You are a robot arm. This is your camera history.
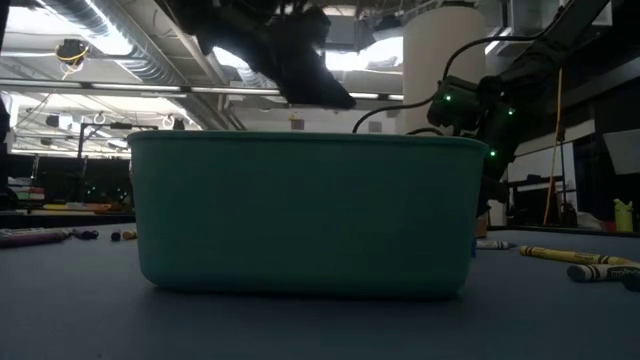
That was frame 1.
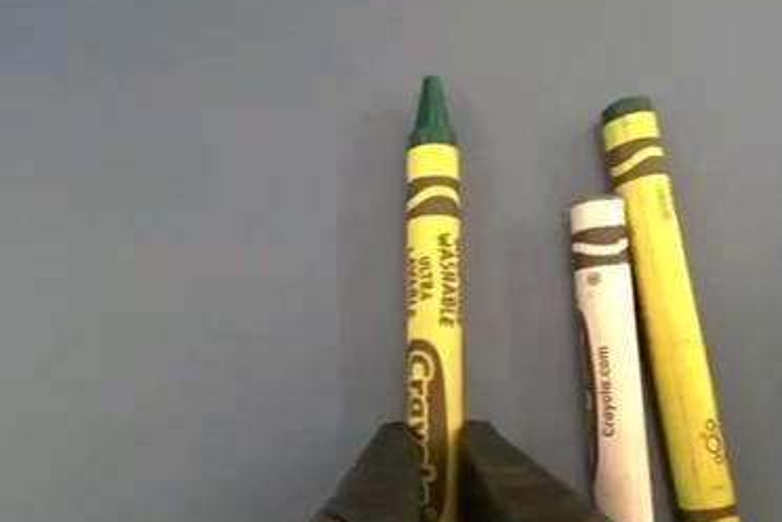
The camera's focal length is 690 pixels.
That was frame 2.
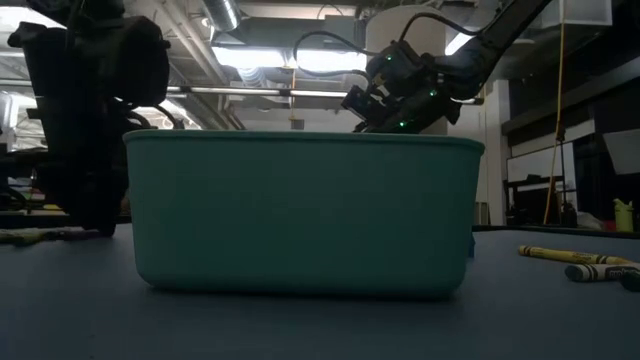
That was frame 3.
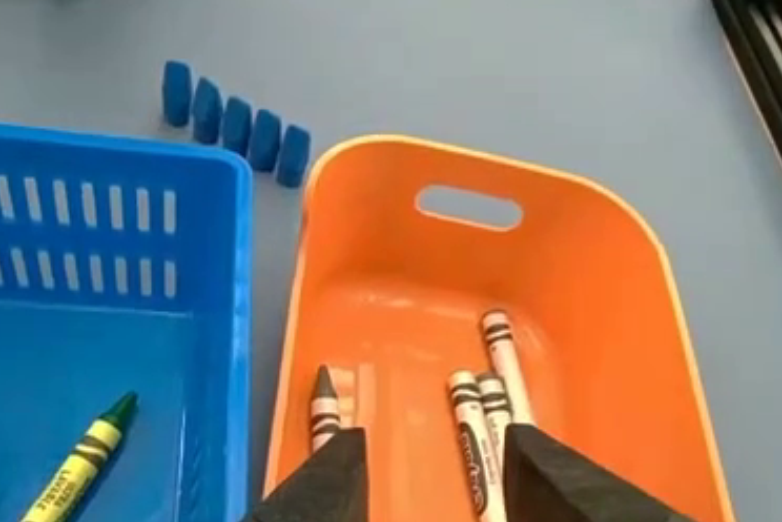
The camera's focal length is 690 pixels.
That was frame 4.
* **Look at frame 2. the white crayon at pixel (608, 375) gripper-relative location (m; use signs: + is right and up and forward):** [0.027, 0.015, 0.004]
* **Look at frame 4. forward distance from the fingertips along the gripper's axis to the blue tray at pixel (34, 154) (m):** 0.081
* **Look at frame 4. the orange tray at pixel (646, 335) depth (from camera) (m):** 0.191
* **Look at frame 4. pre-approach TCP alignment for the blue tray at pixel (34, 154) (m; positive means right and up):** [-0.095, 0.042]
